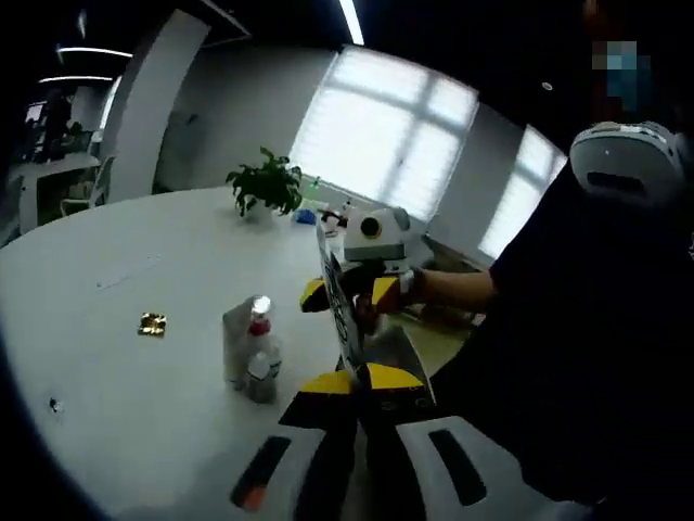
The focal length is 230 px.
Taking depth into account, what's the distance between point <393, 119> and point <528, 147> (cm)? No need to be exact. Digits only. 170
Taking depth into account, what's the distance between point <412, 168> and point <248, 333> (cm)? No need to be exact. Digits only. 242
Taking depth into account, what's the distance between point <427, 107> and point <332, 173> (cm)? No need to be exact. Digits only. 133
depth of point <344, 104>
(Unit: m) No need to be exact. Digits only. 2.15
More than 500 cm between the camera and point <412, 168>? No
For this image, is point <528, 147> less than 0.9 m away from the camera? No
